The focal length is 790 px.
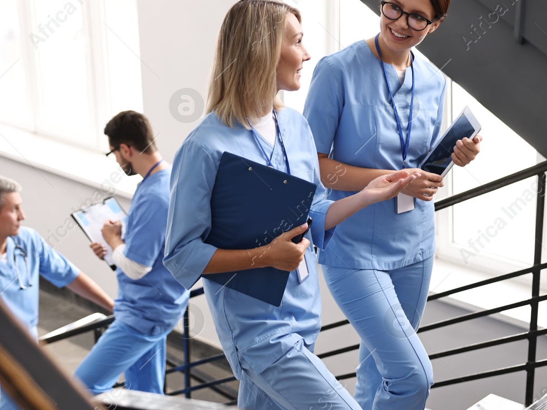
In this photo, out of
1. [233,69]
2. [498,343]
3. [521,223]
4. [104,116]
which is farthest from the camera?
[104,116]

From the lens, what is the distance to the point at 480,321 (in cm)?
429

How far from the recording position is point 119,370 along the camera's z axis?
140 inches

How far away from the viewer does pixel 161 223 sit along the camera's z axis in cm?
336

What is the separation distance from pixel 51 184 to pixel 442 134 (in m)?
4.89

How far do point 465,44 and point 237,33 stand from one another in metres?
1.05

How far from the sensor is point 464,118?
2171 millimetres

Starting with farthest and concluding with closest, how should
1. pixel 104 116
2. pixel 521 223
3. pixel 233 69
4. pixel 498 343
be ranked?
pixel 104 116 > pixel 521 223 > pixel 498 343 > pixel 233 69

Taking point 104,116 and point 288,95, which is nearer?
point 288,95

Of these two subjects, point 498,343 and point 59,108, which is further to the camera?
point 59,108

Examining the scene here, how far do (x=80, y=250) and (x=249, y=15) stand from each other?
505 cm

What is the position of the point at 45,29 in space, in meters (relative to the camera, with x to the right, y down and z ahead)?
(-1.87, -1.44, 6.57)

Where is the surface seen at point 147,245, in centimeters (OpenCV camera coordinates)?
(-54, 17, 337)

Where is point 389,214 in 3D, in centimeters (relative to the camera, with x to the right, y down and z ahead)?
(33, 3, 222)

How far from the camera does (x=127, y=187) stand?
19.4ft

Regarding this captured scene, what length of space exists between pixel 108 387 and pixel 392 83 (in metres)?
2.11

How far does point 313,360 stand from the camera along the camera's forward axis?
1.89 m

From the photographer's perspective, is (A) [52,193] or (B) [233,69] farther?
(A) [52,193]

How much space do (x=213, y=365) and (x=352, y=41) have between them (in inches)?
98.9

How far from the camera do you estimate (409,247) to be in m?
2.25

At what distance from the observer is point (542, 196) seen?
281 centimetres

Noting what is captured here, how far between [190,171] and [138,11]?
150 inches

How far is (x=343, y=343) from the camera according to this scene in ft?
16.1
